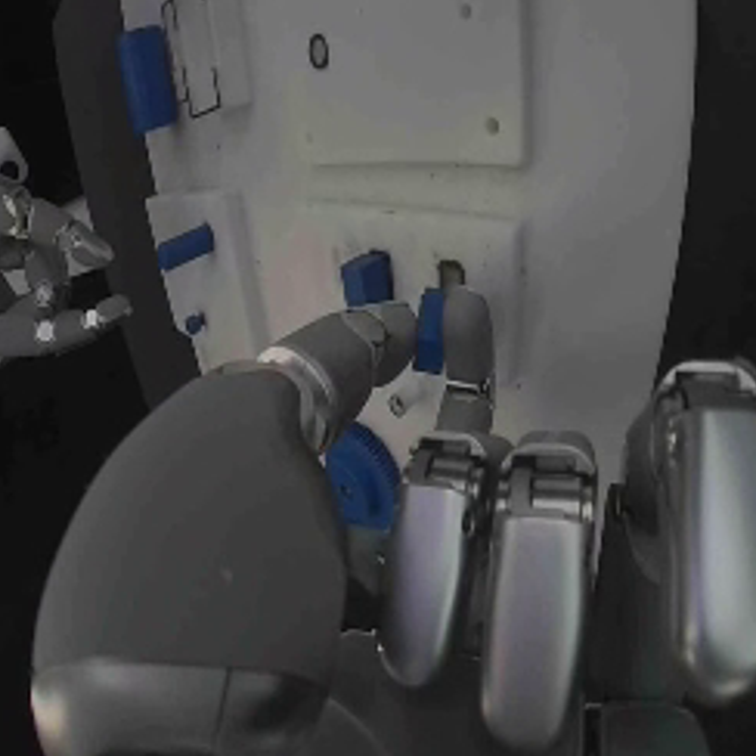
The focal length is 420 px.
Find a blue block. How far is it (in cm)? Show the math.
Pixel: (153, 100)
Opposite edges: (137, 28), (157, 129)
Size in pixels = sqrt((157 - 137)^2 + (129 - 28)^2) = 103 px
Real size ≈ 5.7 cm
Distance from the camera = focal length * real size / size in pixels = 420 * 5.7 / 103 = 23.2 cm
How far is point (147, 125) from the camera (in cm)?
24.3
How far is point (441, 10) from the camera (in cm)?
10.9
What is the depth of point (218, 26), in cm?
17.2
